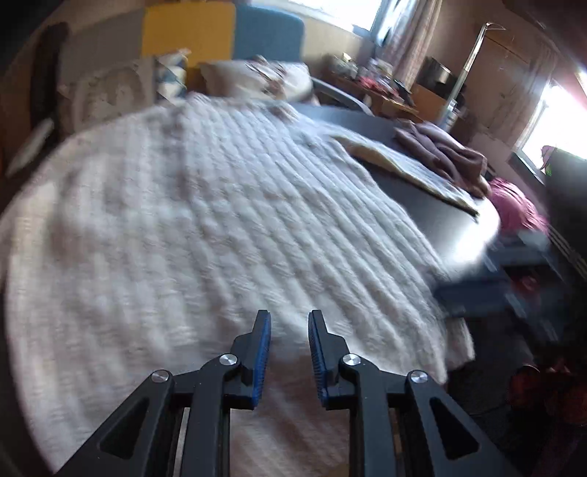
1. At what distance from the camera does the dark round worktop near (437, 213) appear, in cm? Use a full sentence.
The camera sees the dark round worktop near (437, 213) at a depth of 30.1 cm.
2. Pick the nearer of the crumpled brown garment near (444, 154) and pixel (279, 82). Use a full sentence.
Between the crumpled brown garment near (444, 154) and pixel (279, 82), the one more in the foreground is the crumpled brown garment near (444, 154).
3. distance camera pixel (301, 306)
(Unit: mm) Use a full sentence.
The range from the camera to pixel (301, 306) is 153 mm.
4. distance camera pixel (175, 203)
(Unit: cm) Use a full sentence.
Pixel (175, 203) sits 18.7 cm from the camera.
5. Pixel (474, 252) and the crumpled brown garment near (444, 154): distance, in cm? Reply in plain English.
Straight-line distance, pixel (474, 252) to the crumpled brown garment near (444, 154): 30.7 cm.
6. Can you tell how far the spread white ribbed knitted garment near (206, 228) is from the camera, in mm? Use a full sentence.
The spread white ribbed knitted garment near (206, 228) is at a depth of 179 mm.
